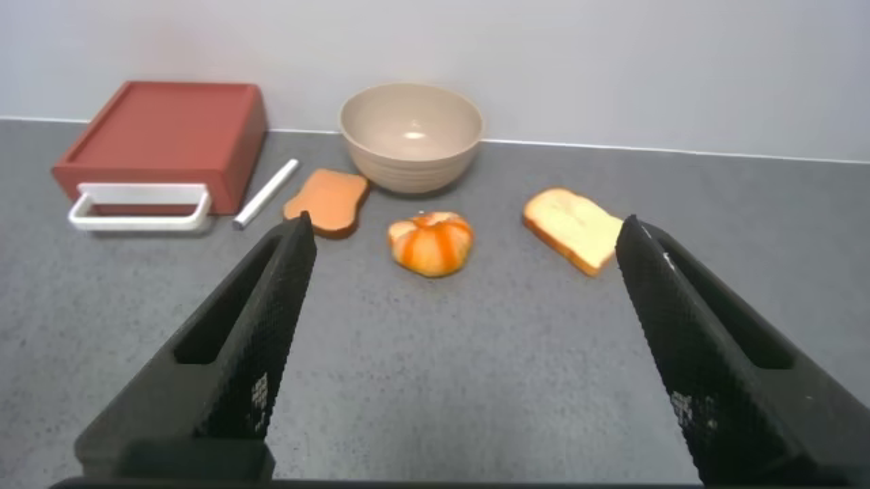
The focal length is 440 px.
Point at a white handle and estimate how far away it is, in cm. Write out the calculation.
Pixel: (128, 194)
Edge pixels: (72, 207), (210, 207)
Apparent size = 210 − 72 = 138 px
True size ≈ 15.7 cm
Depth = focal length × true size ÷ apparent size = 440 × 15.7 ÷ 138 = 50.1 cm
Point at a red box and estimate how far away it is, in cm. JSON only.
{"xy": [177, 133], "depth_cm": 58.2}
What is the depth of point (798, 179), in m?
0.722
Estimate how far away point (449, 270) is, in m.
0.525
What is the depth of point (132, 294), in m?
0.492
